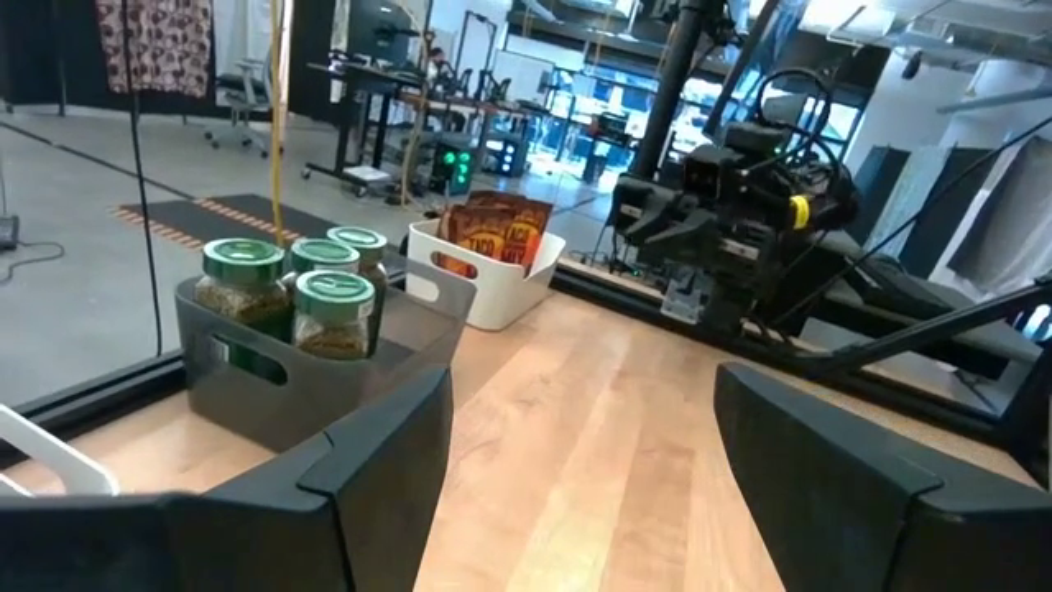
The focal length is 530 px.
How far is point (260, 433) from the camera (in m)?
0.330
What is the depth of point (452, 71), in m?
4.774
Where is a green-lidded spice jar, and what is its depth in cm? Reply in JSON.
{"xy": [334, 293], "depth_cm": 30.3}
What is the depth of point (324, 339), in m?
0.305
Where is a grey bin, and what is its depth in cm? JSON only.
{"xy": [272, 411], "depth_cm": 32.0}
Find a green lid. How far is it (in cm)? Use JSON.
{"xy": [242, 260], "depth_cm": 31.0}
